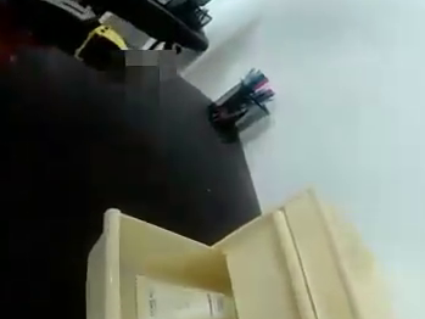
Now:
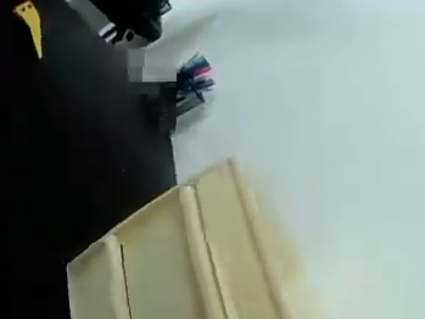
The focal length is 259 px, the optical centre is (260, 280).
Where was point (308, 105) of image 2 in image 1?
[366, 110]
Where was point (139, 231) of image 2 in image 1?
[240, 245]
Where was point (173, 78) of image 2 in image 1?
[235, 94]
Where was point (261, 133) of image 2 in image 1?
[326, 140]
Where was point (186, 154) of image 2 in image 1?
[257, 162]
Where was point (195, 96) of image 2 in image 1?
[259, 108]
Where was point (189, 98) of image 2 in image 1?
[253, 110]
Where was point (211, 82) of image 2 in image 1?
[271, 93]
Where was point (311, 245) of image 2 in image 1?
[379, 246]
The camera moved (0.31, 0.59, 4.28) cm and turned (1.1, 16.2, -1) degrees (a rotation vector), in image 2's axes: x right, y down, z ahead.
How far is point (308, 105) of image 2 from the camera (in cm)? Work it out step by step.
In image 1: (366, 110)
Lens distortion: too large to triangulate
Depth by eye ≈ 36.4 cm
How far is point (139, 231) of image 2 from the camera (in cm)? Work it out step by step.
In image 1: (240, 245)
Lens distortion: too large to triangulate
Depth by eye ≈ 13.6 cm
